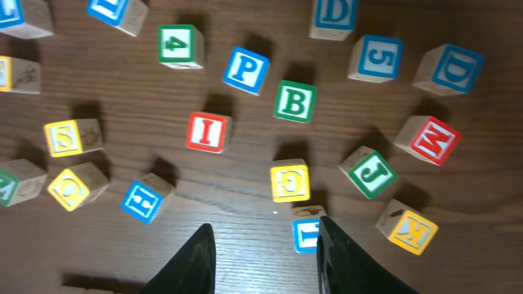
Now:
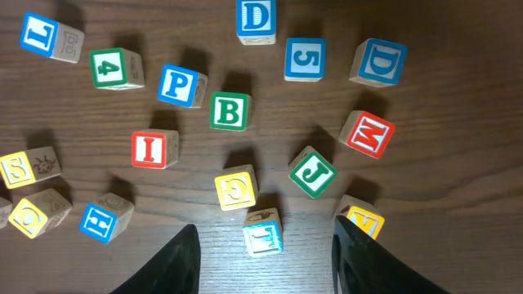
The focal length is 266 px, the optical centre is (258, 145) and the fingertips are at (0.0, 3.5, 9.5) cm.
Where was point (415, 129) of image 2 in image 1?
[471, 141]
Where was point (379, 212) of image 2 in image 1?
[431, 220]
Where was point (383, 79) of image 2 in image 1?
[455, 87]
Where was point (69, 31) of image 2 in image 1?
[137, 3]
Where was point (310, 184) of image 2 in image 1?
[367, 184]
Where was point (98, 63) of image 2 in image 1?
[166, 38]
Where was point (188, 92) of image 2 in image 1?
[256, 78]
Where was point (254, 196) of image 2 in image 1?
[309, 190]
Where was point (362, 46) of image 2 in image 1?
[435, 52]
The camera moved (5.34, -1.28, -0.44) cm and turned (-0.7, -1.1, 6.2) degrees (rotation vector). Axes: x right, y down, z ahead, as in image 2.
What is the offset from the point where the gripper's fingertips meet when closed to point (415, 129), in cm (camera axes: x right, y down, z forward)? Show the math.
Match in image 1: (471, 141)
Lens distortion: small
With the camera's turn undone = (471, 141) rotated by (0.7, 1.1, -6.2) degrees = (478, 114)
Disparity in x = 478 - 415 = 63 px
Pixels from centre = 478 - 258 = 220 px
Depth = (focal length * move right - pixels from centre * move ahead) / disparity = (266 * 5.34 - 220 * (-0.44)) / 63 = (1420.44 - (-96.8)) / 63 = 1517.24 / 63 = 24.1 cm
Right of the camera = (x - centre x) * depth / focal length = (415 - 258) * 24.1 / 266 = 14.2 cm
Down from the camera = (y - centre y) * depth / focal length = (129 - 145) * 24.1 / 266 = -1.4 cm
From the fingertips = (right, down, depth) - fingertips = (14.2, -1.4, 24.1) - (0.0, 3.5, 9.5) = (14.2, -4.9, 14.6) cm
If I closed now, would that point be between the fingertips? no
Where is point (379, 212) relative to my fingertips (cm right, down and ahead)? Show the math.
Match in image 1: (431, 220)
Lens distortion: small
With the camera's turn undone = (431, 220) rotated by (0.7, 1.1, -6.2) degrees = (445, 198)
Disparity in x = 445 - 379 = 66 px
Pixels from centre = 445 - 258 = 187 px
Depth = (focal length * move right - pixels from centre * move ahead) / disparity = (266 * 5.34 - 187 * (-0.44)) / 66 = (1420.44 - (-82.28)) / 66 = 1502.72 / 66 = 22.8 cm
Right of the camera = (x - centre x) * depth / focal length = (379 - 258) * 22.8 / 266 = 10.4 cm
Down from the camera = (y - centre y) * depth / focal length = (212 - 145) * 22.8 / 266 = 5.7 cm
From the fingertips = (right, down, depth) - fingertips = (10.4, 5.7, 22.8) - (0.0, 3.5, 9.5) = (10.4, 2.2, 13.3) cm
If I closed now, would that point be between the fingertips? no
